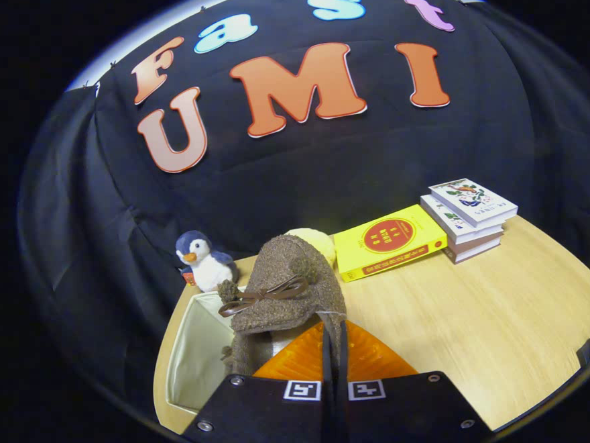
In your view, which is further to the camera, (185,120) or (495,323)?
(185,120)

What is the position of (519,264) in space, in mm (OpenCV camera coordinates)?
(516, 111, 301)

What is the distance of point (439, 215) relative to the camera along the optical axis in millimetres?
496

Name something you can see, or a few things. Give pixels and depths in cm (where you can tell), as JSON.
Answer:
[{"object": "penguin plush", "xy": [203, 258], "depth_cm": 55.6}, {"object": "orange translucent lid", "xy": [369, 361], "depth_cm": 8.2}, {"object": "brown woolly shoe", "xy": [286, 288]}, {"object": "open storage box", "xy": [196, 358], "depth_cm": 26.1}, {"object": "yellow book", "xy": [389, 240], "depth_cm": 49.1}]

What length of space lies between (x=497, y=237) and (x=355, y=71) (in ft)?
2.217

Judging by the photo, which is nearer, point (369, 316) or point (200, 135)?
point (369, 316)

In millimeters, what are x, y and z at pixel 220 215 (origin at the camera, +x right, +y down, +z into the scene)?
(-277, -26, 789)

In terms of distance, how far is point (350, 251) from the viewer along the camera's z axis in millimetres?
521

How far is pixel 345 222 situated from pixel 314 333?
2.127 ft

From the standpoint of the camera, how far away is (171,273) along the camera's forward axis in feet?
2.944

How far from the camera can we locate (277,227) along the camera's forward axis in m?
0.782

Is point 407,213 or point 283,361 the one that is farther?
point 407,213

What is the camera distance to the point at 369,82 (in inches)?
20.16

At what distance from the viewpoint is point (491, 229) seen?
15.03 inches

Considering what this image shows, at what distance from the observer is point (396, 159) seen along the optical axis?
24.79 inches

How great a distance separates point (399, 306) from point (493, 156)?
79.0cm

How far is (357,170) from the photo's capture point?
2.160 ft

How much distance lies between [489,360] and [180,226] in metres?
1.074
